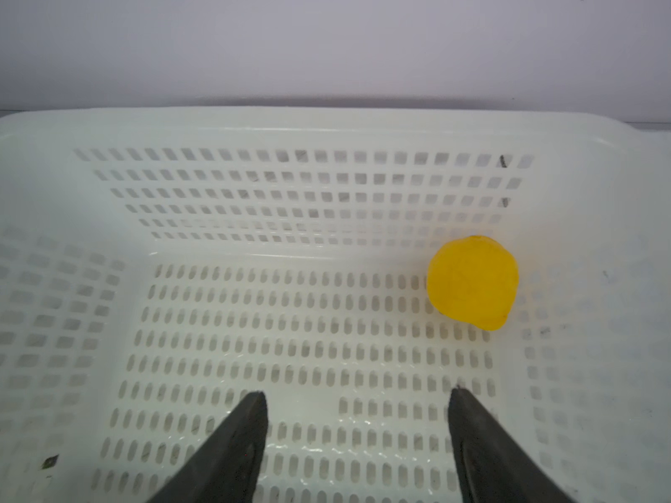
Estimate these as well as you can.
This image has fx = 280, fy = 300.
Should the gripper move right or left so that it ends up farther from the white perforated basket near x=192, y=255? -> Right
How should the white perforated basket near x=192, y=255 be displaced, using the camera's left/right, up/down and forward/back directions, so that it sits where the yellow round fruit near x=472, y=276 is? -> Right: 20.0 centimeters, down: 0.9 centimeters, back: 6.2 centimeters
